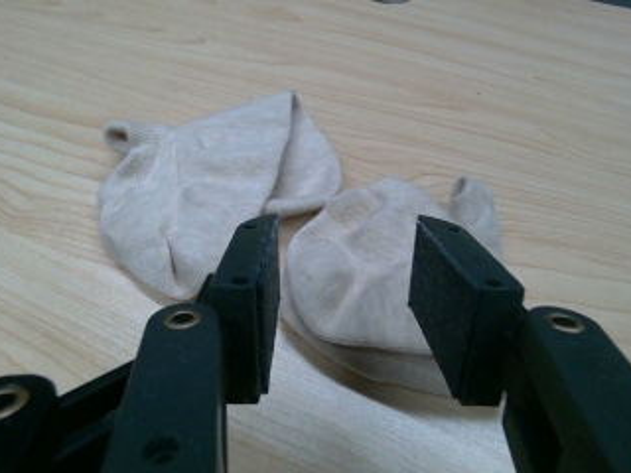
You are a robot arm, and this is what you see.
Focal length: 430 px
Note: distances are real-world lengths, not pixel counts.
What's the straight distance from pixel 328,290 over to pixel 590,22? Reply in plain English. The Euclidean distance from pixel 328,290 to pixel 590,22 measures 37.0 cm.
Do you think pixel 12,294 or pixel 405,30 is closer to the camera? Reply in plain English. Between pixel 12,294 and pixel 405,30, the one that comes first in depth is pixel 12,294.
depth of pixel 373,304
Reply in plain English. The scene depth at pixel 373,304 is 14.3 cm.
